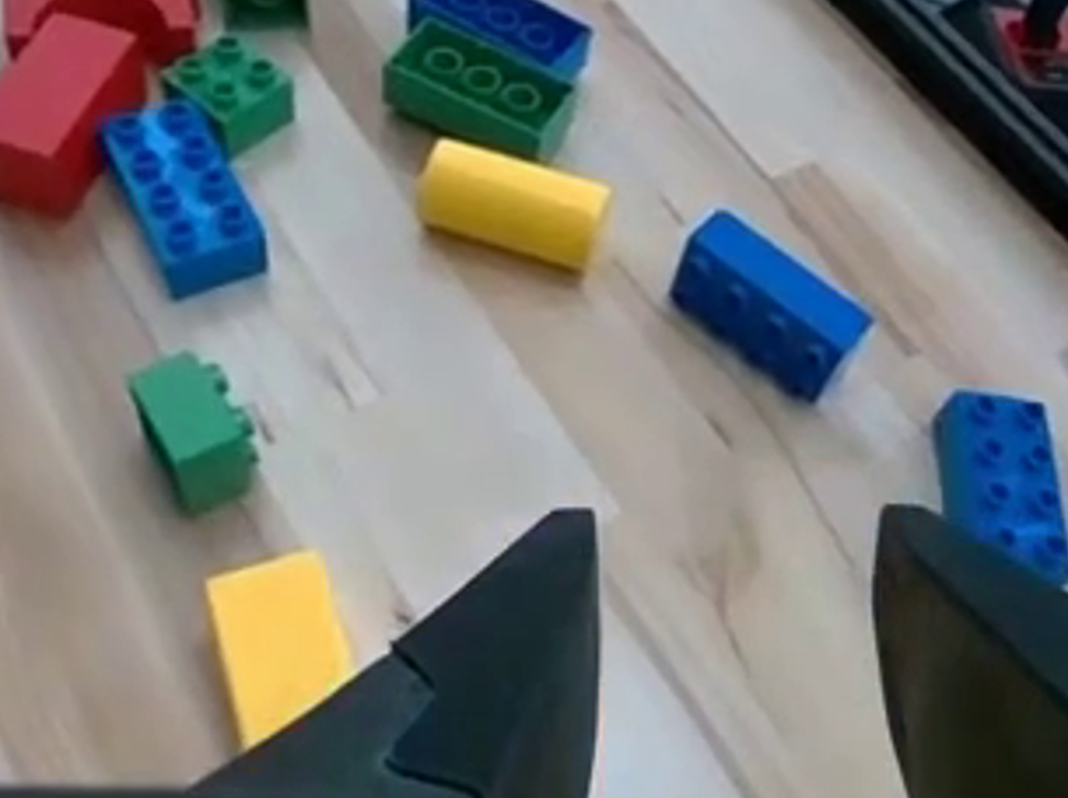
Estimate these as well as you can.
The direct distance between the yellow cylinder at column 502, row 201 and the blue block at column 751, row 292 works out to 8.8 cm.
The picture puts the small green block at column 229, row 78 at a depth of 39.3 cm.
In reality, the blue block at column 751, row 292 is 3.5 cm wide.
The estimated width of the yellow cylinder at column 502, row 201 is 2.9 cm.
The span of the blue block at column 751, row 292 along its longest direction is 6.2 cm.
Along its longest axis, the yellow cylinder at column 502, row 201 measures 6.2 cm.
